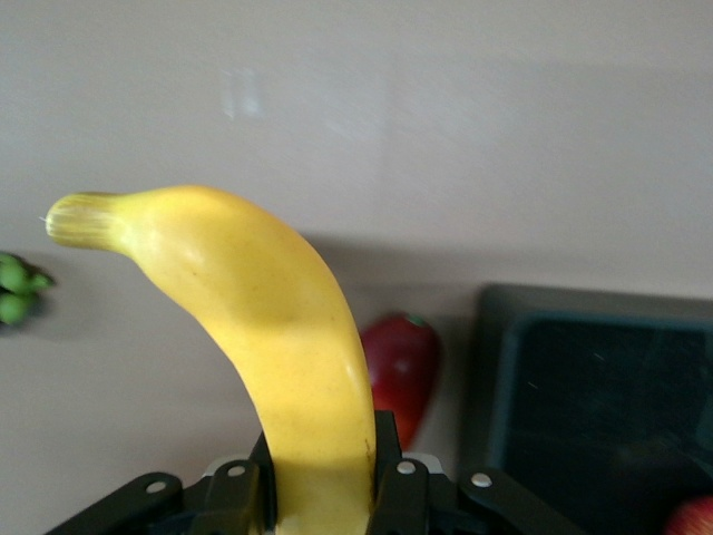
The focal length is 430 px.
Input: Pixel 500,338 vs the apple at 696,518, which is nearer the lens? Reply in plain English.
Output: The closer one is pixel 500,338.
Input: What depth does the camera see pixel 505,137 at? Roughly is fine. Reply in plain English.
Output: That's 0.27 metres.
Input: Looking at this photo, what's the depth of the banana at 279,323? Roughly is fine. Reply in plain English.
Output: I'd say 0.12 metres.
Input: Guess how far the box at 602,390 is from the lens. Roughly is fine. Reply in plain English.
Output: Approximately 0.30 metres.
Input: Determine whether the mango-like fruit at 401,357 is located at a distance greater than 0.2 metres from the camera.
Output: yes
